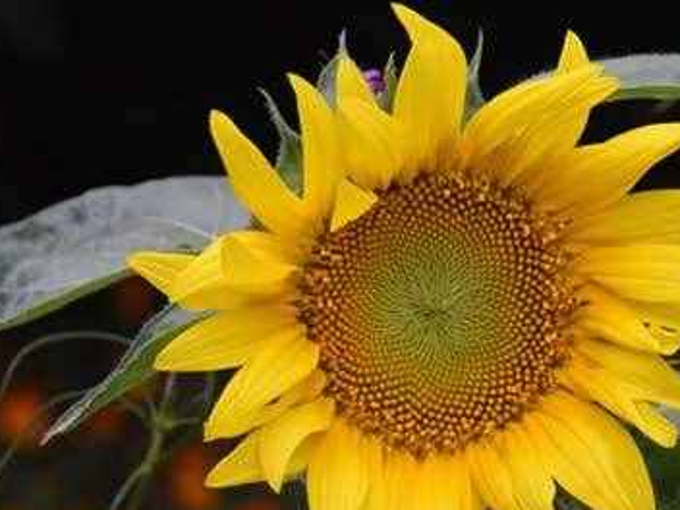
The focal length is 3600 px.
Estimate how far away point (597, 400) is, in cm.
99.6
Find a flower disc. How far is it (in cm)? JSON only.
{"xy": [439, 311], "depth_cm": 99.3}
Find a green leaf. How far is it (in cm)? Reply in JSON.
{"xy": [58, 252], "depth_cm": 108.0}
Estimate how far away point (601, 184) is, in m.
0.985
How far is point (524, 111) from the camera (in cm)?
96.1
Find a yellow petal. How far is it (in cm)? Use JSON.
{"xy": [615, 167], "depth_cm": 98.1}
